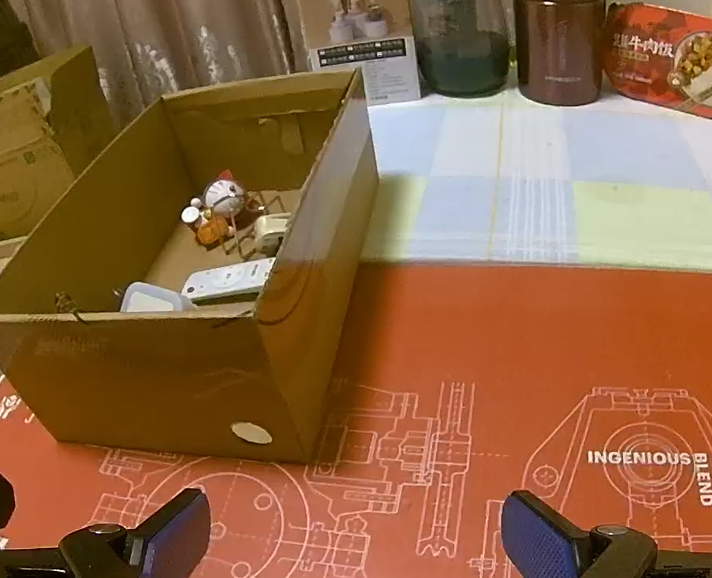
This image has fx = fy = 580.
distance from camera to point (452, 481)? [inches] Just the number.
13.3

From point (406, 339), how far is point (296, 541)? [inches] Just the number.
6.9

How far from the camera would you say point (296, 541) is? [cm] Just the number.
32.1

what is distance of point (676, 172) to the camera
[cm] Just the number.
55.5

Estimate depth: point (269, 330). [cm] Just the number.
29.8

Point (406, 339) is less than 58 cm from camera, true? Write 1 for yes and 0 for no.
1

